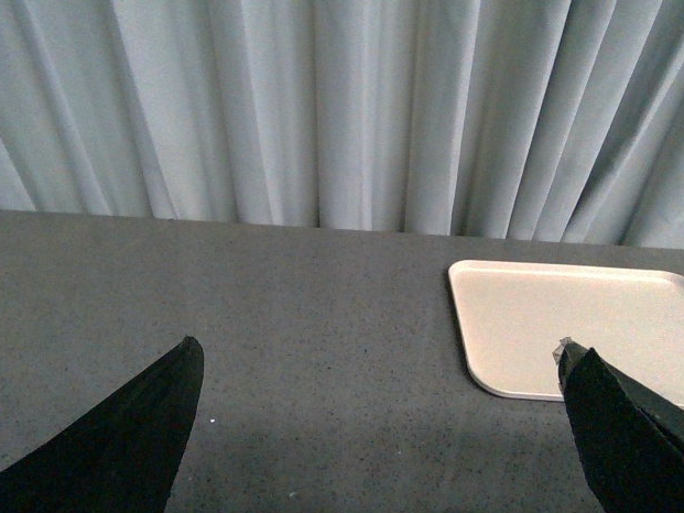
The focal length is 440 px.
What depth would a depth sensor at the camera report for the point at <35, 347>?
=> About 44.5 centimeters.
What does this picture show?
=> A dark gray surface with a pale peach rectangular tray or board on the right, a light gray curtain behind it, and two black gripper fingers in the foreground.
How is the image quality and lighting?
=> Fairly sharp, with soft, even lighting
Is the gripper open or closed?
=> The gripper is open, with its two fingers spread wide apart.
Give the depth of the point located at <575, 327> relative to the camera.
=> About 48.7 centimeters.
